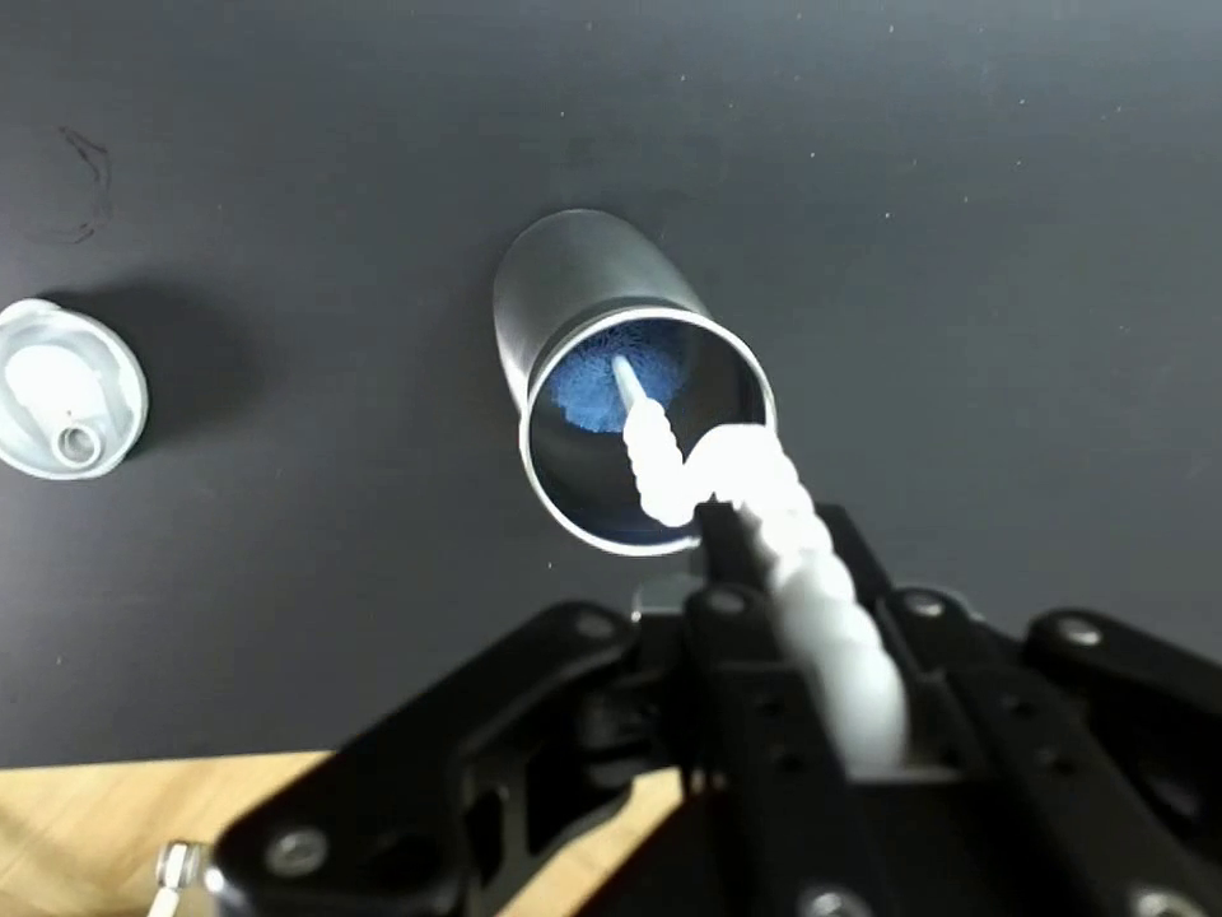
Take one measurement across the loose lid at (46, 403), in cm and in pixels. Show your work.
Real size ≈ 9.3 cm
Opposite edges: (1, 460), (107, 328)
Size in the image = √((107 − 1)² + (460 − 328)²) = 169 px
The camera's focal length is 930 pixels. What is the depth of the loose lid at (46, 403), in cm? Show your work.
Distance = focal length × real size ÷ size in the image = 930 × 9.3 ÷ 169 = 51.2 cm
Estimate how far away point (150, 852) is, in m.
1.53
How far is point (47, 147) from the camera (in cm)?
46.5
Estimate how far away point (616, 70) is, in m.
0.48
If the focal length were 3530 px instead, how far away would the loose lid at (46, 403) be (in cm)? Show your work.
Distance = focal length × real size ÷ size in the image = 3530 × 9.3 ÷ 169 = 194.3 cm
